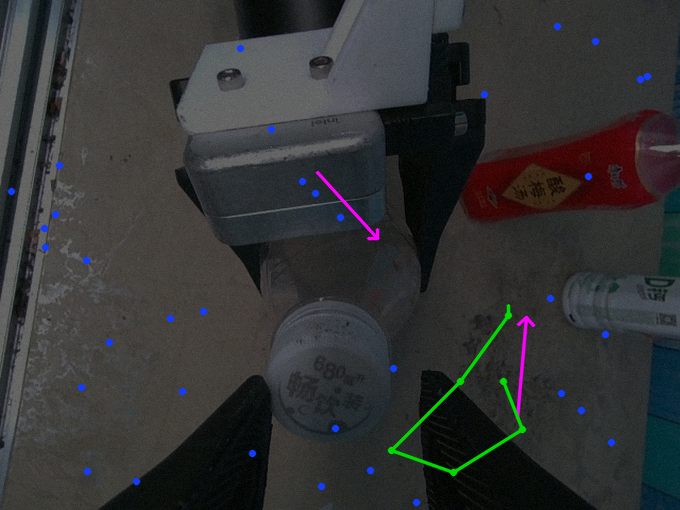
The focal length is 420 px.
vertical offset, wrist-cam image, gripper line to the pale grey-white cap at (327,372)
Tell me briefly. 0.5 centimeters up relative to the gripper axis.
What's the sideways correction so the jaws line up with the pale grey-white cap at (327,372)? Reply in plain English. Roughly 0.4 centimeters to the left for the pale grey-white cap at (327,372).
